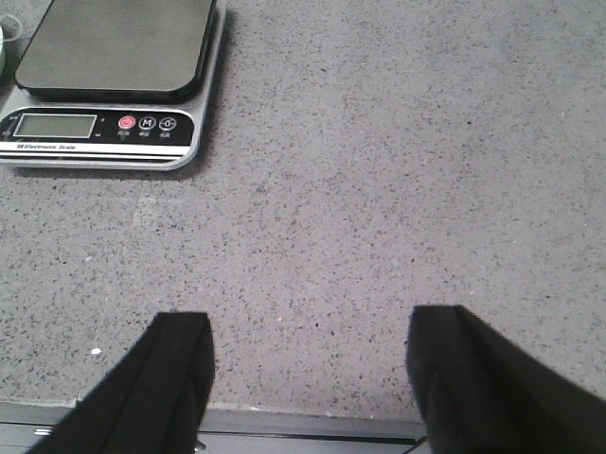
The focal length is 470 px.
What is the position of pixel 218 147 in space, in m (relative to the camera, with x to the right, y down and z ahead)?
(-0.061, -0.052, 0.349)

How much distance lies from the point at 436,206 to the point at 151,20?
26.6 centimetres

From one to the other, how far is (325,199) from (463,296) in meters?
0.109

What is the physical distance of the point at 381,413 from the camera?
24.7cm

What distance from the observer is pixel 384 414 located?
9.69 inches

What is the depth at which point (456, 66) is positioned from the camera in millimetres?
396

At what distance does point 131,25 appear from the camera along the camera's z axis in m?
0.373

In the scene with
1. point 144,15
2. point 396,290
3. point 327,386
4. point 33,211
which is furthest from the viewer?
point 144,15

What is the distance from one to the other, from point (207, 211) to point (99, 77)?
0.427ft

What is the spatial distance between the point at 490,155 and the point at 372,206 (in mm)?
99

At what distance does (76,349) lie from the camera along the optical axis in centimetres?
26.7

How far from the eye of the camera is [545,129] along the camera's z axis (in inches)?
14.00

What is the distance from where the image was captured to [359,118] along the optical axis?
1.197 ft

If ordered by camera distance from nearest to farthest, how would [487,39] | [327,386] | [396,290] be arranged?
[327,386], [396,290], [487,39]

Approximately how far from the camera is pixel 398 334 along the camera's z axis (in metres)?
0.269

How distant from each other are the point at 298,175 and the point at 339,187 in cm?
3.1

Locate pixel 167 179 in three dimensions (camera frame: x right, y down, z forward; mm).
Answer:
(-95, -26, 334)

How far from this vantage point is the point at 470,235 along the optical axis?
1.001 feet

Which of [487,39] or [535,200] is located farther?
[487,39]

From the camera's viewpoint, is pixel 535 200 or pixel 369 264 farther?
pixel 535 200

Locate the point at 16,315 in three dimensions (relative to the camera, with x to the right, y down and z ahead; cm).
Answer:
(-16.8, 5.9, 27.9)

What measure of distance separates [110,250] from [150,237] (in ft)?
0.084
